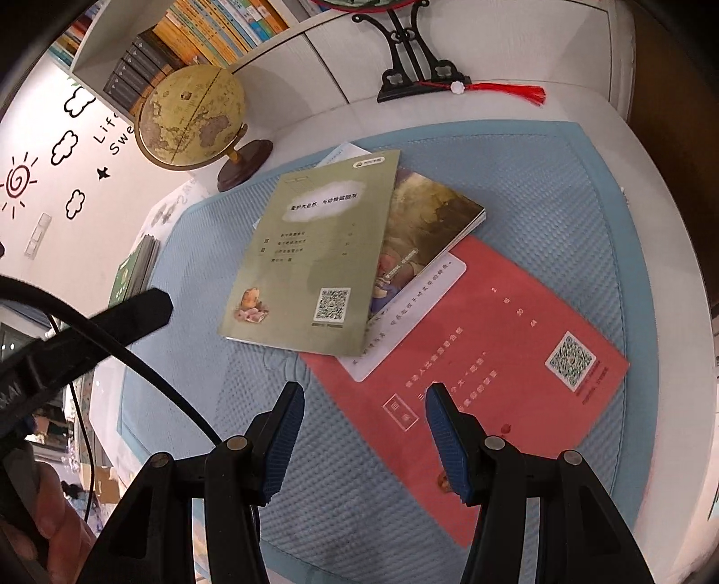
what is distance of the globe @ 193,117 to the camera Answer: 25.6 cm
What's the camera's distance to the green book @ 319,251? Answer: 24.6 cm
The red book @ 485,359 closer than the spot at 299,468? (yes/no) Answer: yes
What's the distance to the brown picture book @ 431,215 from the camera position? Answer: 21.3 cm
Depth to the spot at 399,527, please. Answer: 15.0 cm
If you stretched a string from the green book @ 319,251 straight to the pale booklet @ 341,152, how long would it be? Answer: 15.1 cm
